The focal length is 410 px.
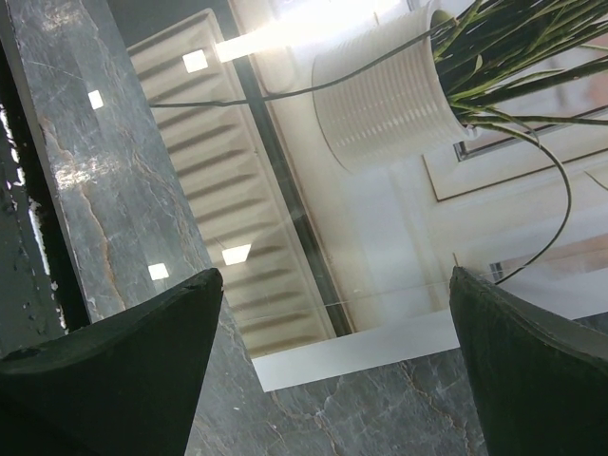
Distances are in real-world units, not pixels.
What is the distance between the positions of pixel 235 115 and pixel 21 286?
0.140m

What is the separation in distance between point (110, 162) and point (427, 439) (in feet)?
0.591

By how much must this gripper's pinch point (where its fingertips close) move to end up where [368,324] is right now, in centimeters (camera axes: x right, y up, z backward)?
(1.5, -2.1, -1.3)

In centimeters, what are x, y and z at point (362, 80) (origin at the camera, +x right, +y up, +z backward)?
(2.1, 5.3, -14.5)

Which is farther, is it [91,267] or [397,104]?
[91,267]

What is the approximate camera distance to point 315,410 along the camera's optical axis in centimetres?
17.6

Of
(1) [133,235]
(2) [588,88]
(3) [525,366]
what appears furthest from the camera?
(1) [133,235]

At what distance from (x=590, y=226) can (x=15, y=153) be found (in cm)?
24.5

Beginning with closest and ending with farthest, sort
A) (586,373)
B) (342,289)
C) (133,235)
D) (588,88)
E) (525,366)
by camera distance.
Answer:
(586,373), (525,366), (588,88), (342,289), (133,235)

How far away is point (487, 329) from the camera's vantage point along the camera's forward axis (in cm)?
10.8

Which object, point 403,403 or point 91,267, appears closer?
point 403,403

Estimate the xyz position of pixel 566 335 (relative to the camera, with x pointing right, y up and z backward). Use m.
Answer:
(0.054, -0.022, -0.080)

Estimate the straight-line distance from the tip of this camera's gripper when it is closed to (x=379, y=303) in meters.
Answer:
0.024

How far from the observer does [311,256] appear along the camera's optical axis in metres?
0.163

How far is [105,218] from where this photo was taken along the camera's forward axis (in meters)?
0.192

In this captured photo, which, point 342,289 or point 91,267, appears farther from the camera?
point 91,267

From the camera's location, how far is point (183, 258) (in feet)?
0.603

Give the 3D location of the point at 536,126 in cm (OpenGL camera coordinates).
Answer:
(7.9, 3.5, -13.3)

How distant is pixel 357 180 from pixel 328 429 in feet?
0.353

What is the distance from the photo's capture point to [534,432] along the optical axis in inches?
3.22

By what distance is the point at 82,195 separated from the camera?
0.638 feet

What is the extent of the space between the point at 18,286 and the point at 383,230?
17.9 centimetres

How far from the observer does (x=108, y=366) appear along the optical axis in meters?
0.081

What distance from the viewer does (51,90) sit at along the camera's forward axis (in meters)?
0.192

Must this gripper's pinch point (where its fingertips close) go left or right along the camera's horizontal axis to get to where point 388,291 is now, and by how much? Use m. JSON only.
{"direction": "right", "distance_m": 0.022}

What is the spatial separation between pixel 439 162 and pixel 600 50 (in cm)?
6.1

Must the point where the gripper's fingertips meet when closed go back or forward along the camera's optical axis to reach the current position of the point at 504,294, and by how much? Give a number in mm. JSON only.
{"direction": "back", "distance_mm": 40}
